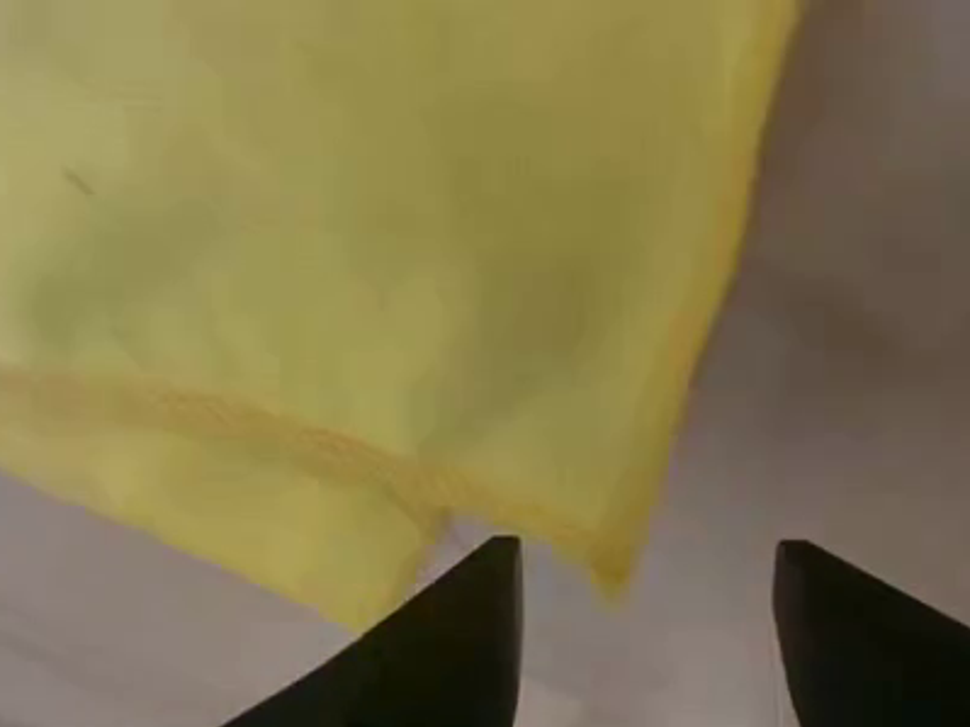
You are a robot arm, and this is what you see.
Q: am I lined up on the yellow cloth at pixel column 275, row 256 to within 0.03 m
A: No
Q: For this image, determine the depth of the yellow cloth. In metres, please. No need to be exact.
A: ~0.11 m
